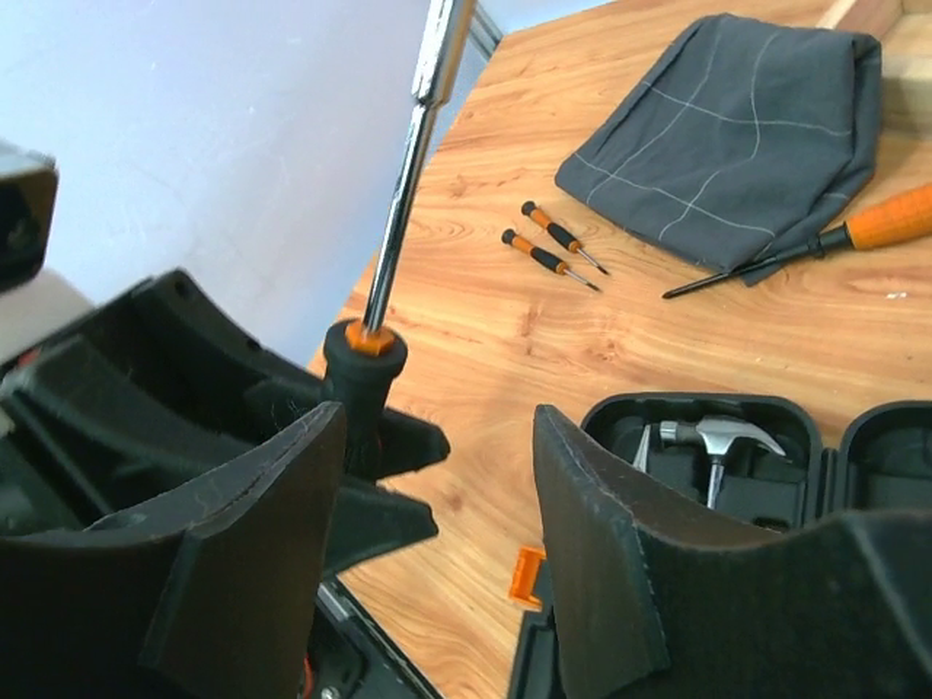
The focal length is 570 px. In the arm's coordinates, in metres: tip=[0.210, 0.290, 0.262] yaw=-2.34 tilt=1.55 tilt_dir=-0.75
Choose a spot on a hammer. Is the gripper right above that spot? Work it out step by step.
Hammer: pixel (717, 433)
Spot straight below the gripper: (734, 612)
Gap right in the picture ≈ 0.024 m (measured parallel to the ground, though from here the point appears left of the landing spot)
Gap up in the picture ≈ 0.089 m
Picture right, in the arm's axes = (cos(yaw), sin(yaw)) = (cos(-2.34), sin(-2.34)) = (-0.696, -0.718)
Picture up, in the arm's axes = (-sin(yaw), cos(yaw)) = (0.718, -0.696)
Move = gap right × picture right + gap up × picture up = 0.024 × (-0.696, -0.718) + 0.089 × (0.718, -0.696) = (0.047, -0.079) m
Goal = tip + move = (0.210, 0.290) + (0.047, -0.079) = (0.257, 0.211) m
Distance to move = √(0.047² + (-0.079)²) = 0.092 m
Lined up (within 0.02 m)? 0.092 ≥ 0.02, so no
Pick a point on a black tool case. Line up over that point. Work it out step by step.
Black tool case: pixel (878, 469)
Spot straight below the gripper: (734, 612)
Gap right in the picture ≈ 0.090 m
Gap up in the picture ≈ 0.049 m
Picture right, in the arm's axes = (cos(yaw), sin(yaw)) = (cos(-2.34), sin(-2.34)) = (-0.696, -0.718)
Picture up, in the arm's axes = (-sin(yaw), cos(yaw)) = (0.718, -0.696)
Move = gap right × picture right + gap up × picture up = 0.090 × (-0.696, -0.718) + 0.049 × (0.718, -0.696) = (-0.027, -0.099) m
Goal = tip + move = (0.210, 0.290) + (-0.027, -0.099) = (0.183, 0.191) m
Distance to move = √((-0.027)² + (-0.099)²) = 0.103 m
Lined up to begin with (within 0.02 m)? 0.103 ≥ 0.02, so no
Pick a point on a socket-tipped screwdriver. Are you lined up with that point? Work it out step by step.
Socket-tipped screwdriver: pixel (568, 241)
Spot straight below the gripper: (734, 612)
Gap right in the picture ≈ -0.049 m
Gap up in the picture ≈ 0.317 m
Picture right, in the arm's axes = (cos(yaw), sin(yaw)) = (cos(-2.34), sin(-2.34)) = (-0.696, -0.718)
Picture up, in the arm's axes = (-sin(yaw), cos(yaw)) = (0.718, -0.696)
Move = gap right × picture right + gap up × picture up = -0.049 × (-0.696, -0.718) + 0.317 × (0.718, -0.696) = (0.262, -0.185) m
Goal = tip + move = (0.210, 0.290) + (0.262, -0.185) = (0.472, 0.105) m
Distance to move = √(0.262² + (-0.185)²) = 0.321 m
Lined up (within 0.02 m)? 0.321 ≥ 0.02, so no
